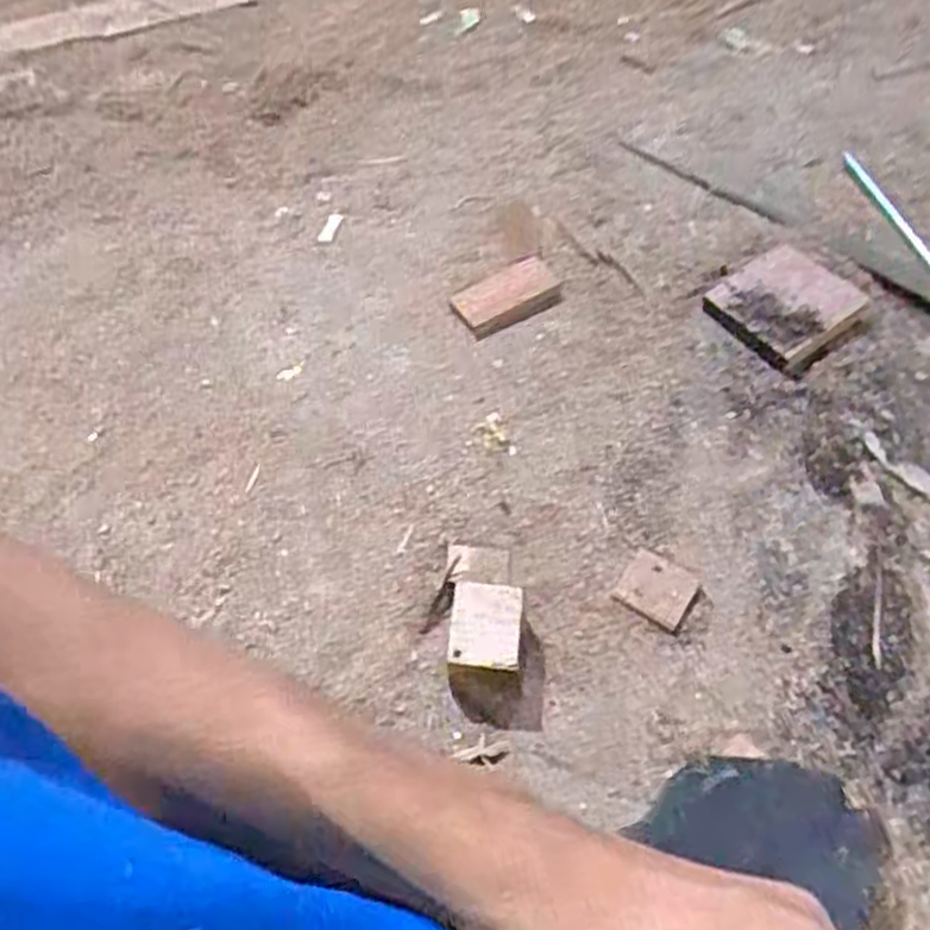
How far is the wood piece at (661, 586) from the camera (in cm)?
48.8
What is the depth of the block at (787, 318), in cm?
59.7
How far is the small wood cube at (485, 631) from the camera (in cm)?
46.0
